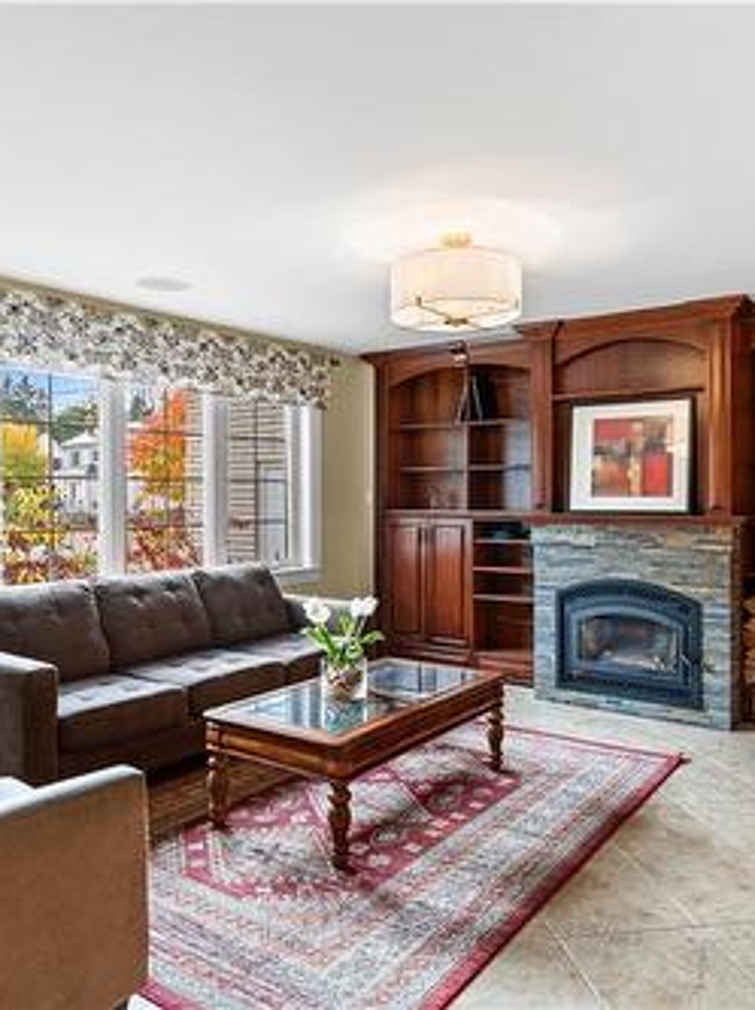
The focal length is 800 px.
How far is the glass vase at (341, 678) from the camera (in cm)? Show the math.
Edge pixels: (320, 680), (367, 680)
Real size ≈ 19.3 cm
Apparent size = 367 − 320 = 47 px
Depth = focal length × real size ÷ apparent size = 800 × 19.3 ÷ 47 = 328.5 cm
